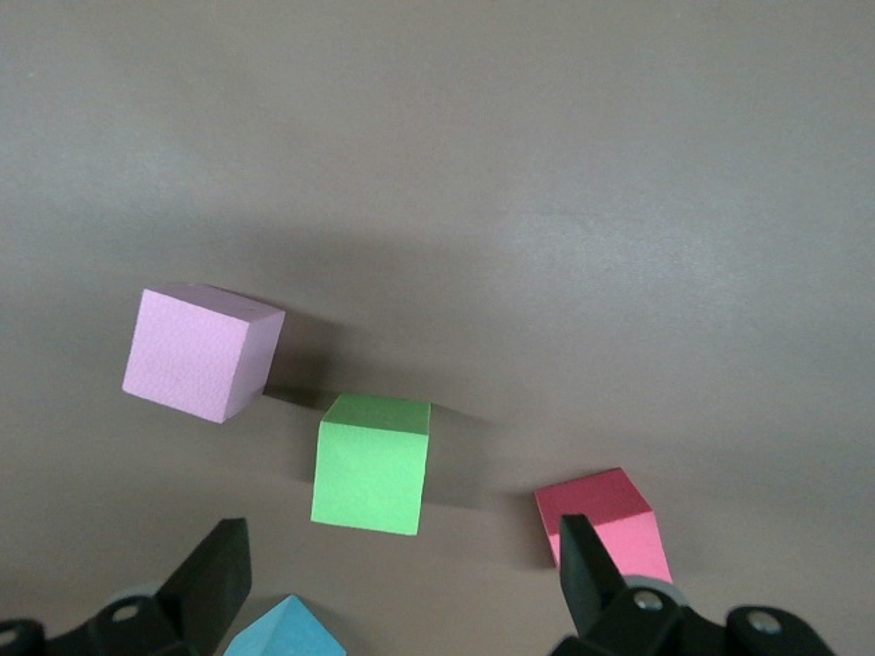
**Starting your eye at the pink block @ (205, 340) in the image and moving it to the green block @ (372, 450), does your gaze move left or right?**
right

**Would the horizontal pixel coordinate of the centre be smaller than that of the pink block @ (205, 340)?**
no

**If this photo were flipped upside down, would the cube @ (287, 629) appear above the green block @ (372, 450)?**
yes

